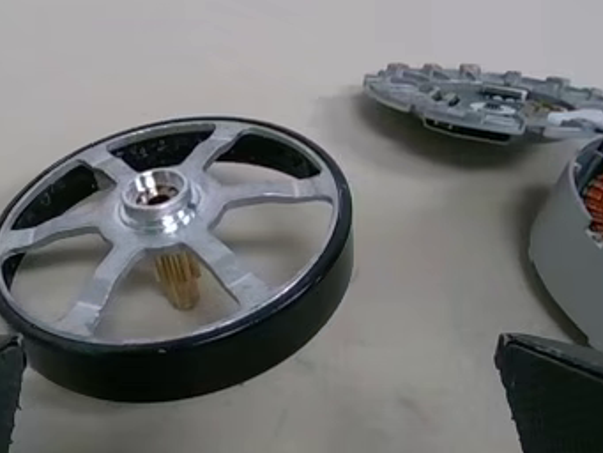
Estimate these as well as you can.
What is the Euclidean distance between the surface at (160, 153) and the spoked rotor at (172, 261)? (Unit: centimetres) 3.8 centimeters.
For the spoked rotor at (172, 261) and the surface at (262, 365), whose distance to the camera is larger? The spoked rotor at (172, 261).
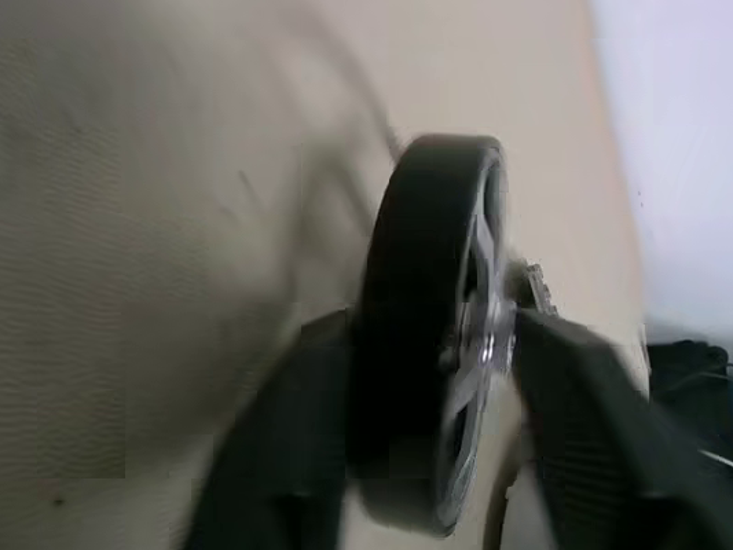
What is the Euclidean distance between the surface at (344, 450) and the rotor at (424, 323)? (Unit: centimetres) 2.4 centimeters.
